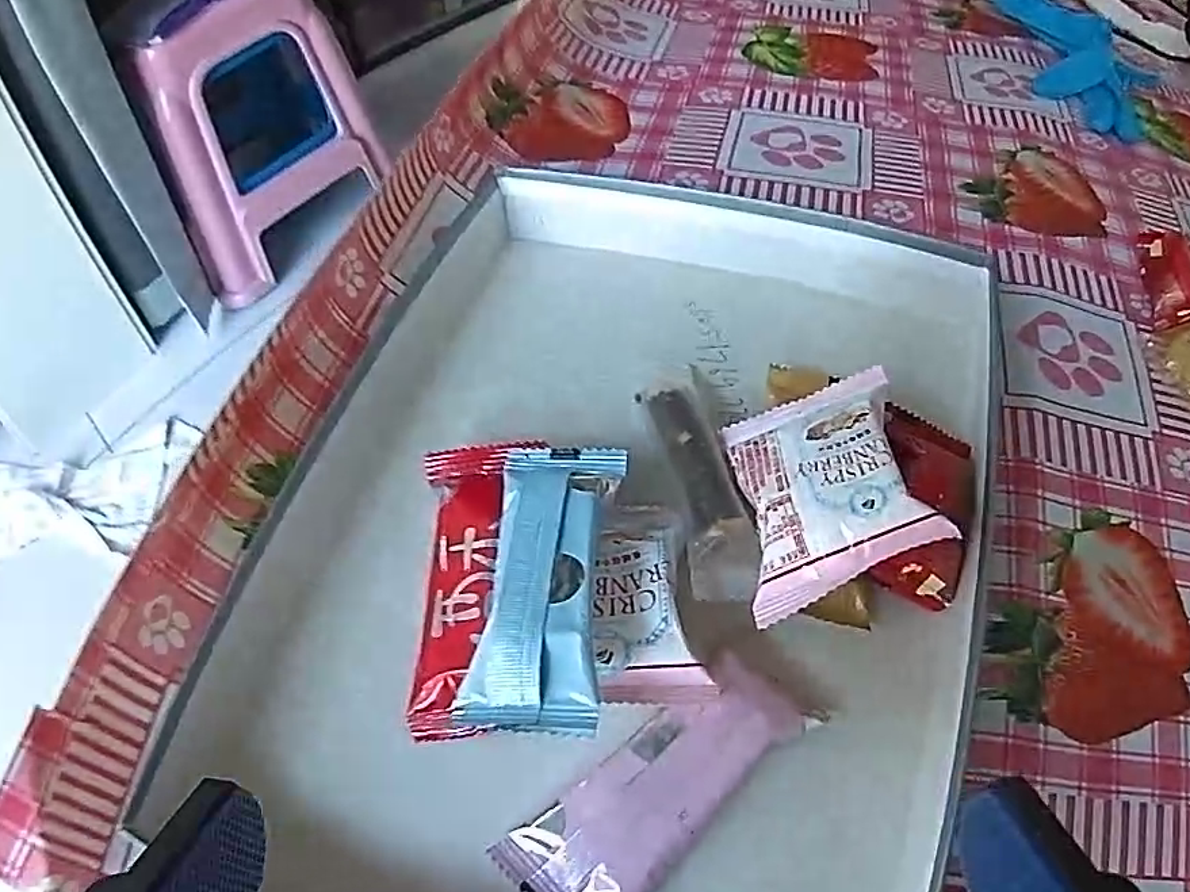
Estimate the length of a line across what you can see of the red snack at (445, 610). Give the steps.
Physical span ~ 9.2 cm
Edges: (420, 739), (479, 447)
Span in the image = sqrt((479 - 420)**2 + (739 - 447)**2) = 298 px
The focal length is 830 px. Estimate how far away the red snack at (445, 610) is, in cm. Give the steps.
Distance from the camera = focal length * physical span / span in the image = 830 * 9.2 / 298 = 25.6 cm
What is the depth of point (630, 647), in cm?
21.7
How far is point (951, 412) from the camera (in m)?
0.28
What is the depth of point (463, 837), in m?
0.22
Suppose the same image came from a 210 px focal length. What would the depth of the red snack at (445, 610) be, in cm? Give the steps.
Distance from the camera = focal length * physical span / span in the image = 210 * 9.2 / 298 = 6.5 cm
